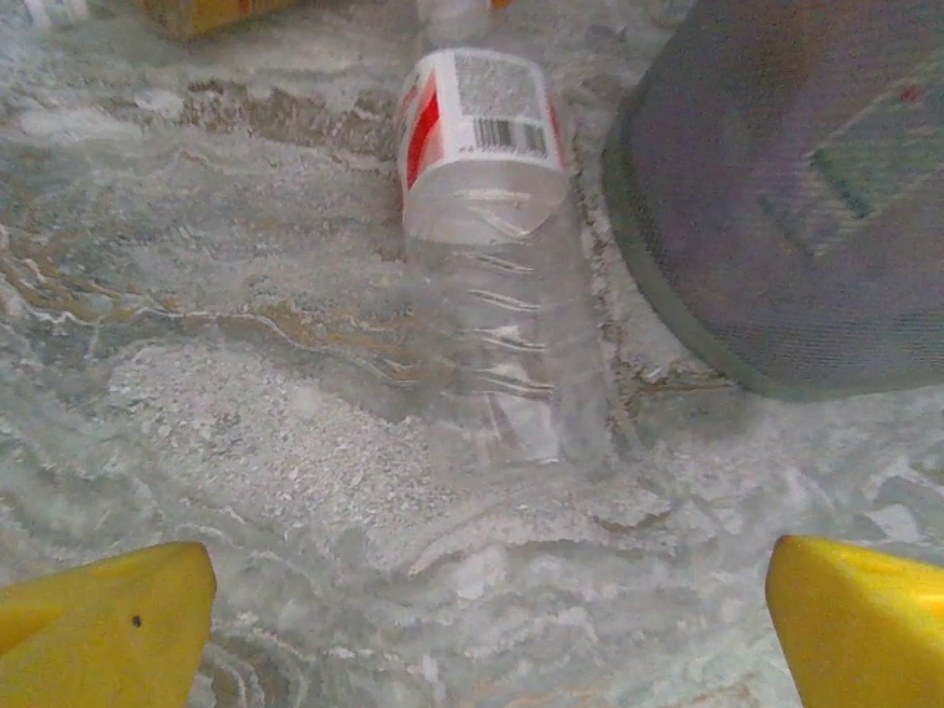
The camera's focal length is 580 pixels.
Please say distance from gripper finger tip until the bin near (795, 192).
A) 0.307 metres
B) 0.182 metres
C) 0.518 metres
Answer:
B
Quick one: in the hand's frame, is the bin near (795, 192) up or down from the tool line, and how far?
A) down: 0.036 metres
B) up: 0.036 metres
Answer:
B
